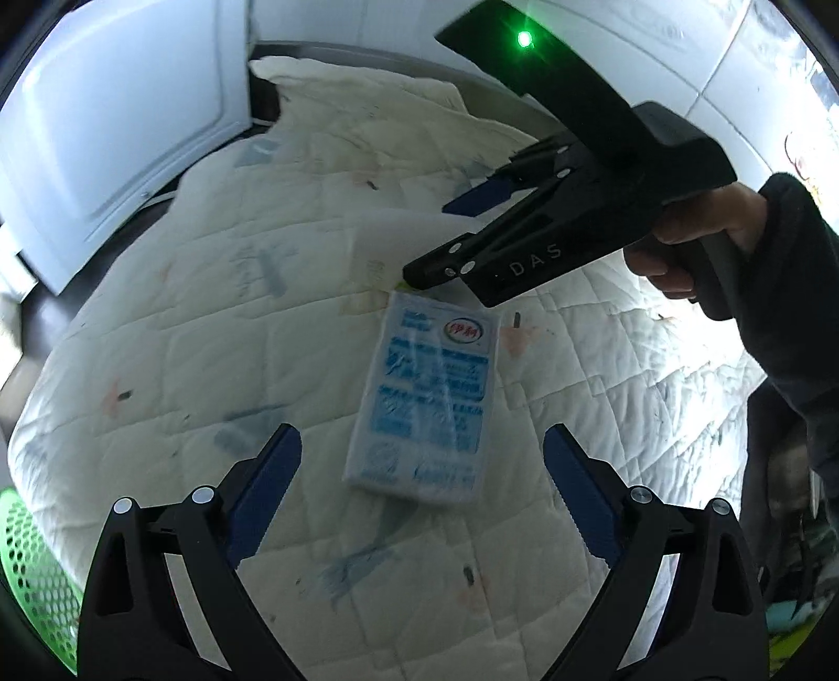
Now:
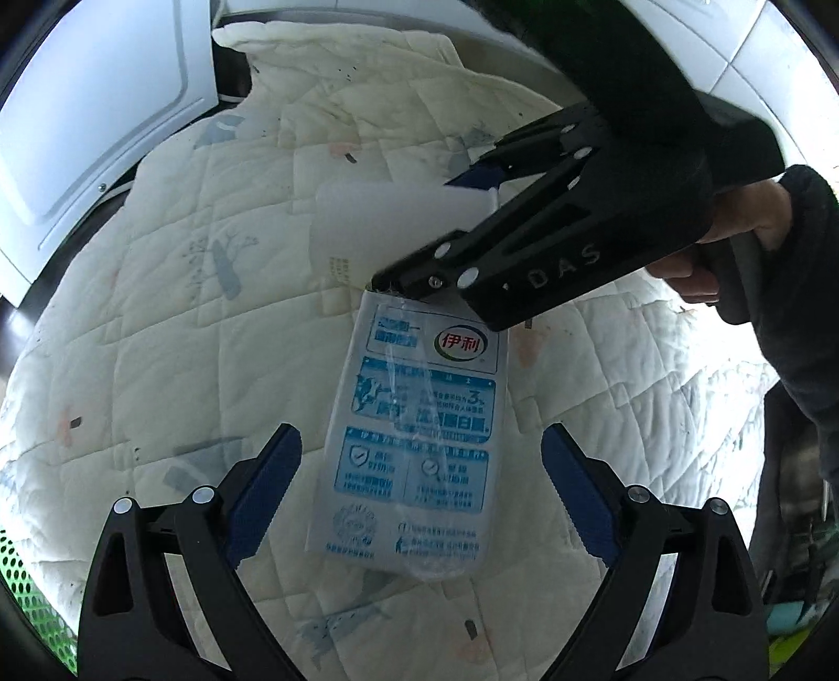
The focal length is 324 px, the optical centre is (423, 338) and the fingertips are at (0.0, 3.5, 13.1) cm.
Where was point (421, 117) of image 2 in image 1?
[431, 150]
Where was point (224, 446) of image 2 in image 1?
[269, 413]
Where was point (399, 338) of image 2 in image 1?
[419, 325]
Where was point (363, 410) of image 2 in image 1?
[391, 374]
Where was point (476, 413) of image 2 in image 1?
[474, 380]
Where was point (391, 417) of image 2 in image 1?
[412, 379]
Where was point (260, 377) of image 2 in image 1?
[302, 358]
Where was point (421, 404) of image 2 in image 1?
[433, 372]
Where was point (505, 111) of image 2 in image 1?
[501, 148]
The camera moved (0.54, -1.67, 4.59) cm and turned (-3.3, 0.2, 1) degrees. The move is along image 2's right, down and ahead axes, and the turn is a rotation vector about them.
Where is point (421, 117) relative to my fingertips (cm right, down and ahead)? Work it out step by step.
In image 1: (431, 150)
Lens distortion: too large to triangulate
Estimated depth ~ 22.0 cm
Right of the camera ~ -0.1 cm
Down from the camera ~ -18.2 cm
From the fingertips = (right, down, depth) - fingertips = (-0.1, -18.2, 22.0) - (0.0, 3.5, 13.1) = (-0.1, -21.7, 8.9) cm
Would the fingertips close on that exact spot? no
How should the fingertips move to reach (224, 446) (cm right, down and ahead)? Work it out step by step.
In image 1: (269, 413)
Lens distortion: too large to triangulate
Estimated depth ~ 12.7 cm
Right of the camera ~ -9.5 cm
Down from the camera ~ 5.2 cm
From the fingertips = (right, down, depth) - fingertips = (-9.5, 5.2, 12.7) - (0.0, 3.5, 13.1) = (-9.5, 1.7, -0.4) cm
Would the fingertips close on that exact spot? no
